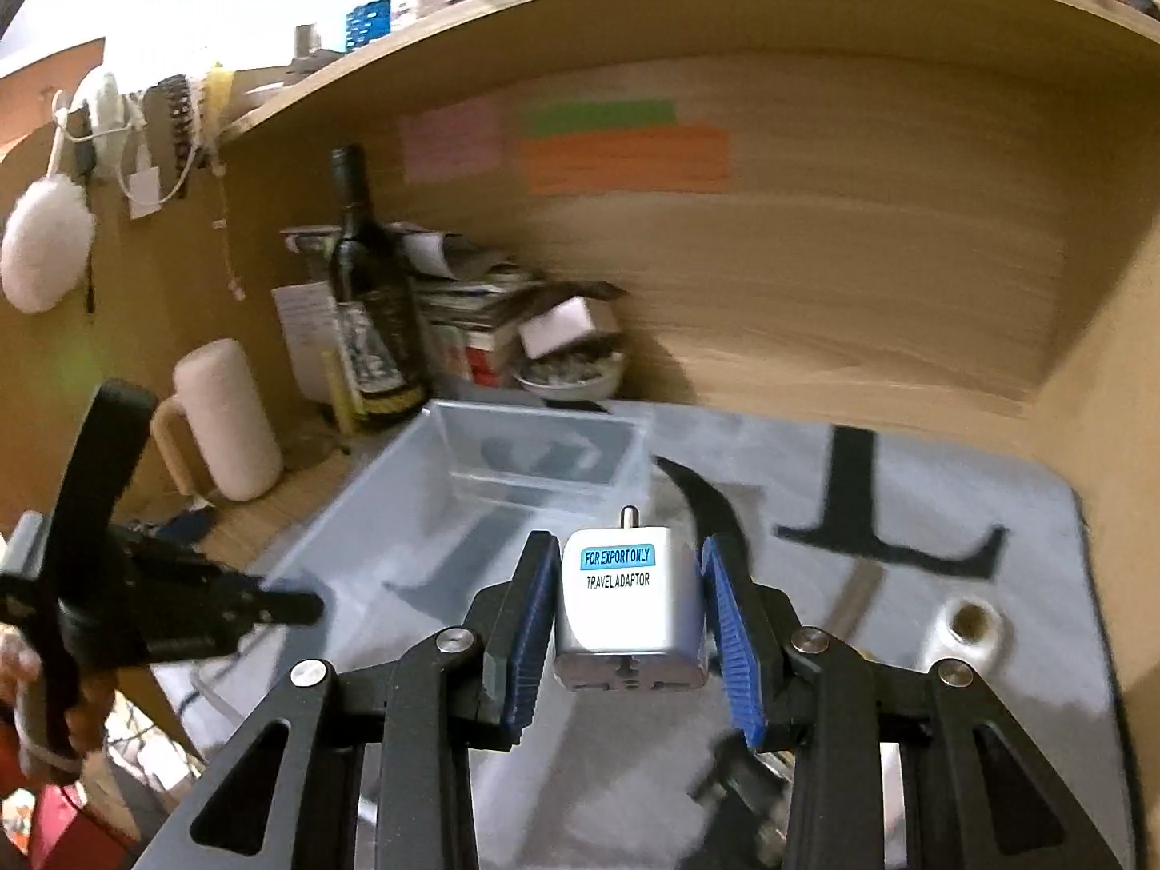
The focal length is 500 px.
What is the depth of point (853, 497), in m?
0.339
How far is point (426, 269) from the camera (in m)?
0.418
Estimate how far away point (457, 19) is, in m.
0.195
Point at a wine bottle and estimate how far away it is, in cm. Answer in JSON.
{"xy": [380, 339], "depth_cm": 38.4}
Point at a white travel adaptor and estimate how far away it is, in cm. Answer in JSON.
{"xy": [629, 610], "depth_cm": 9.6}
